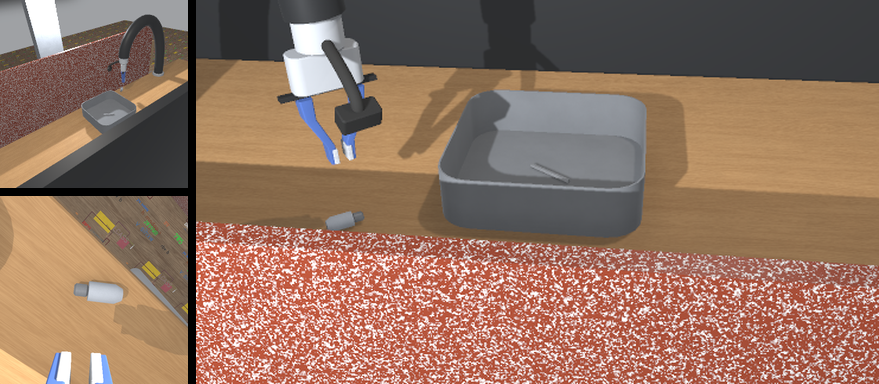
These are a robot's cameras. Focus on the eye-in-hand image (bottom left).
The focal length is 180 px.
Tool tip up/down in camera frame to the plug:
up
lateral move to align with the plug (cm; count right as positive):
1.6
forward distance from the fingertips along the tool axis to the plug (cm):
7.1
